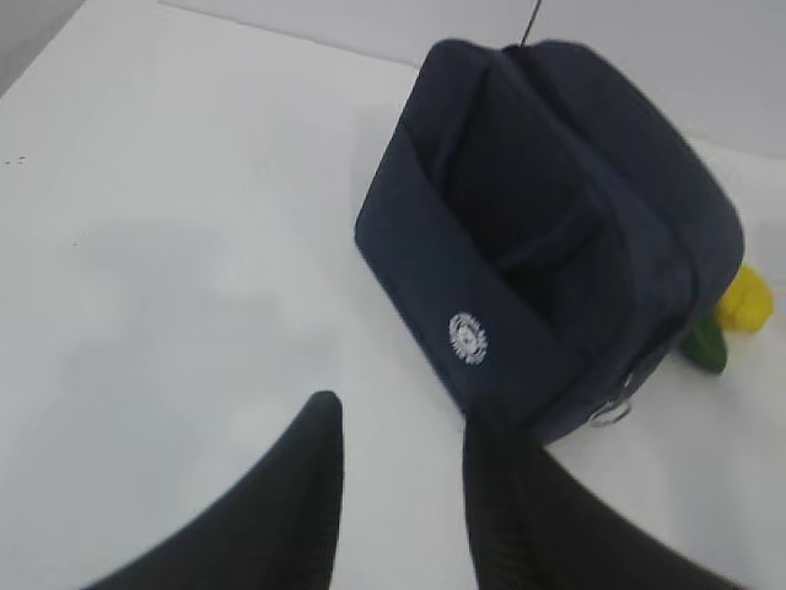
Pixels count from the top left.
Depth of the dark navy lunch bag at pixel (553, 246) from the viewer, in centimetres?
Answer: The dark navy lunch bag at pixel (553, 246) is at a depth of 31.0cm.
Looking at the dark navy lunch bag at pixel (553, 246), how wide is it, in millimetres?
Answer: The width across the dark navy lunch bag at pixel (553, 246) works out to 205mm.
